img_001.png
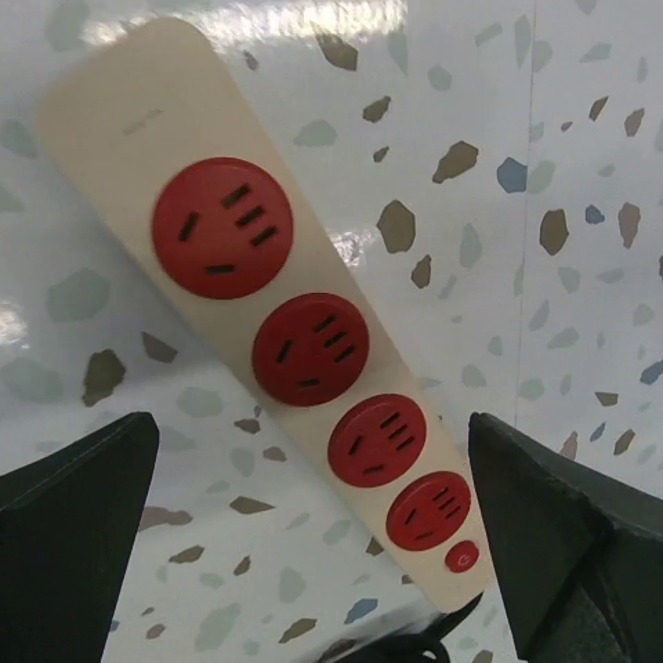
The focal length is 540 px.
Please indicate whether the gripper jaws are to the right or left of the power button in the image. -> Left.
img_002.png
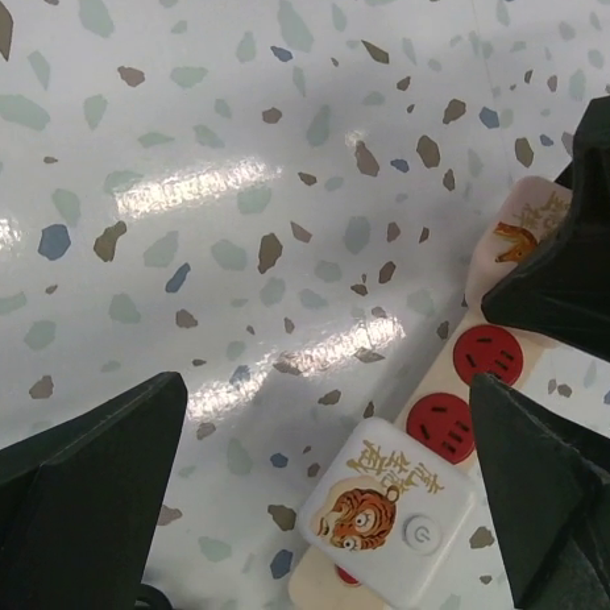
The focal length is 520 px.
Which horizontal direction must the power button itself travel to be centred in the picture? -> Left.
